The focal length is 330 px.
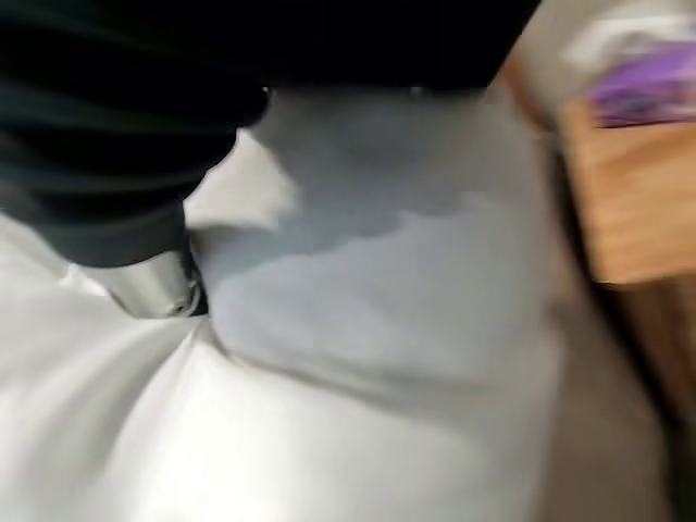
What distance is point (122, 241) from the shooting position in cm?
9.4

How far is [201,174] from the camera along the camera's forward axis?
8.4 centimetres

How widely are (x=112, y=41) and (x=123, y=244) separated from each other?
0.060 metres

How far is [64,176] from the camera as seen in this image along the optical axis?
2.43 inches

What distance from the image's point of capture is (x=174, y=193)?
0.275 feet

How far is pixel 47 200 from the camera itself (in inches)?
2.83

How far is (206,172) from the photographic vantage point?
0.086 m

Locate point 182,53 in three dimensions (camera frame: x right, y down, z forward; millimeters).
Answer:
(-26, -36, 54)

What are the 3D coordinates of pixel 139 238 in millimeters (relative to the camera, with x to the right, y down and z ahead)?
(-58, -10, 95)

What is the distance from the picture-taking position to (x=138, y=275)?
0.342ft

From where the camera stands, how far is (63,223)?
8.0 cm

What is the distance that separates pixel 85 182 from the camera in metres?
0.064

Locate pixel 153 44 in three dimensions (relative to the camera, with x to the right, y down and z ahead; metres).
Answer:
(-0.029, -0.035, 0.050)
